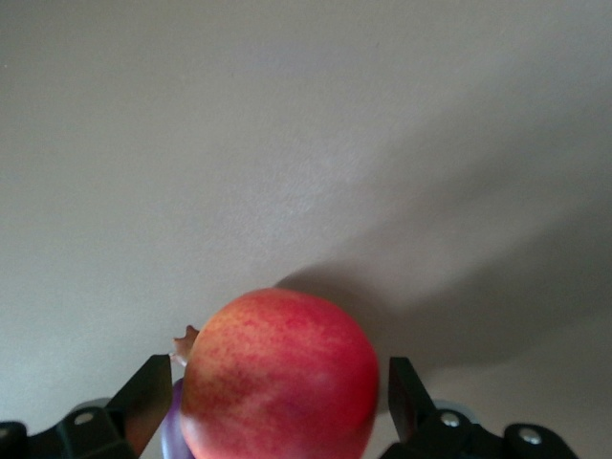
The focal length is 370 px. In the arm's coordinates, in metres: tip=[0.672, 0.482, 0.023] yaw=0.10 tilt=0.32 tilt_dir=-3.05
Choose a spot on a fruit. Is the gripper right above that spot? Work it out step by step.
Fruit: pixel (282, 373)
Going straight down, the gripper lands at: (284, 365)
Error right in the picture ~ 0.013 m
Error up in the picture ~ 0.015 m, ignoring height (the point only appears below the landing spot because of the viewpoint)
Picture right, in the arm's axes = (cos(yaw), sin(yaw)) = (cos(0.10), sin(0.10)) = (0.995, 0.100)
Picture up, in the arm's axes = (-sin(yaw), cos(yaw)) = (-0.100, 0.995)
Move = error right * picture right + error up * picture up = 0.013 * (0.995, 0.100) + 0.015 * (-0.100, 0.995) = (0.011, 0.016) m
Target = tip + move = (0.672, 0.482) + (0.011, 0.016) = (0.683, 0.498) m
Distance to move = sqrt(0.011**2 + 0.016**2) = 0.019 m
Lined up (within 0.02 m)? 0.019 < 0.02, so yes
